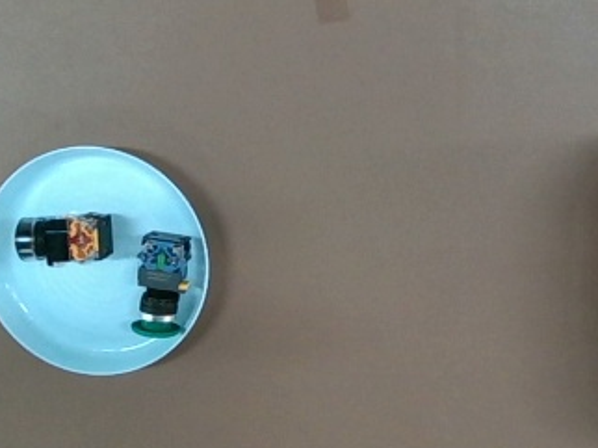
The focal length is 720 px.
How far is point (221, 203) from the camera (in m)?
0.570
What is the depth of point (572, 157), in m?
0.548
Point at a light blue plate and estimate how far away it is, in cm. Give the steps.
Location: (73, 313)
Endpoints: (92, 147), (92, 374)
Span in the image = 374 - 147 = 227 px
Actual span: about 18.3 cm
Distance = focal length * actual span / span in the image = 720 * 18.3 / 227 = 58.0 cm
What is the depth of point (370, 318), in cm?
57.7
